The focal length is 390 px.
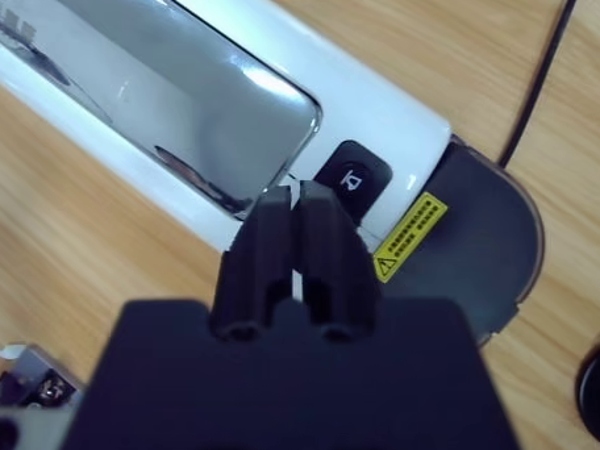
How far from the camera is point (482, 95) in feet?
1.06

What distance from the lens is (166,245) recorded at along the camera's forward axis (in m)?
0.38

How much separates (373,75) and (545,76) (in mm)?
250

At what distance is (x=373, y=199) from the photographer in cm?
12.6

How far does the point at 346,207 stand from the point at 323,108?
0.112 feet

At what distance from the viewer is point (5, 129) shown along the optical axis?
15.25 inches

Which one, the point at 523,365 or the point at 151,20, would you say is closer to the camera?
the point at 151,20

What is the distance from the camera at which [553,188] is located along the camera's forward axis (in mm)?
325

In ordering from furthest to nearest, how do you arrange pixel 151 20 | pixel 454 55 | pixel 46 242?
pixel 46 242, pixel 454 55, pixel 151 20

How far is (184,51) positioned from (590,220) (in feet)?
1.12

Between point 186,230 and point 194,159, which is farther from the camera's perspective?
point 186,230

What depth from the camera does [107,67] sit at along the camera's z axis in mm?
136

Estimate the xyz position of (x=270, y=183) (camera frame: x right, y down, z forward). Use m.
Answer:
(-0.010, -0.014, 0.131)

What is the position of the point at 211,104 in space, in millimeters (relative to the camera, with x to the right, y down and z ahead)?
(-30, -41, 132)

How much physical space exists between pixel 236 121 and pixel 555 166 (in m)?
0.30

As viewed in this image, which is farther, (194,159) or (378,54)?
(378,54)

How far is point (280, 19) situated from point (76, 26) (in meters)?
0.07

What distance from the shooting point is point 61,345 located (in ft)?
1.34

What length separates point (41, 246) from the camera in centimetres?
39.7

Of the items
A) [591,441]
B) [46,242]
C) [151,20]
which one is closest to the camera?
[151,20]

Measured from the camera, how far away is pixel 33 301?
40.6 centimetres

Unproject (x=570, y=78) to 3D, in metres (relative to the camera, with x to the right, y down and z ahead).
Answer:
(0.217, -0.118, 0.312)

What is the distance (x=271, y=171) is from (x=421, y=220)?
8.2 centimetres
